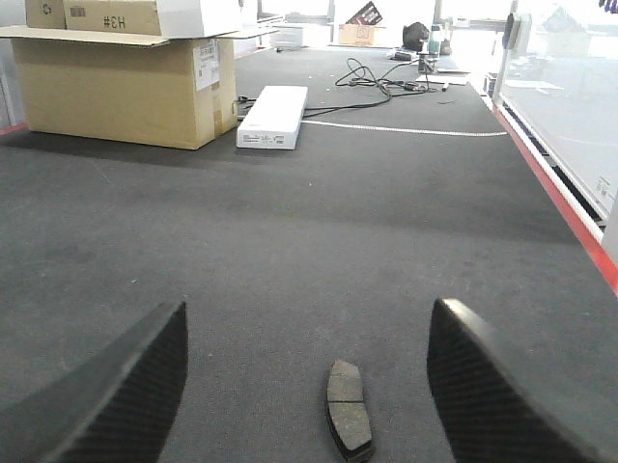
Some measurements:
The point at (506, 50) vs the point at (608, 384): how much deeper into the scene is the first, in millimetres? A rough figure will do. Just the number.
1234
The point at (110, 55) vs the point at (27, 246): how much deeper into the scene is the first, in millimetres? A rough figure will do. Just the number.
374
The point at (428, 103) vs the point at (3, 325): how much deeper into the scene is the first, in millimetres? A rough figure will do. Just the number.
1136
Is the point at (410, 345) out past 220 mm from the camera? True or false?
True
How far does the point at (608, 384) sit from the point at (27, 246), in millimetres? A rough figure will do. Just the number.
737
